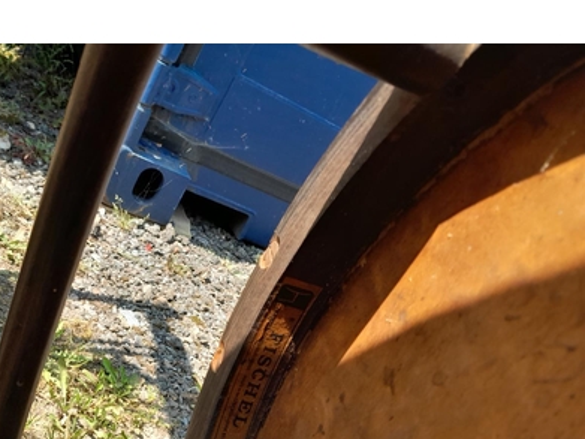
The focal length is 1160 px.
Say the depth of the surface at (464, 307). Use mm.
approx. 1115 millimetres

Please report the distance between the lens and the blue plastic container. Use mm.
approx. 2495 millimetres

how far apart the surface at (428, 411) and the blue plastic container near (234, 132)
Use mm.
approx. 1460 millimetres

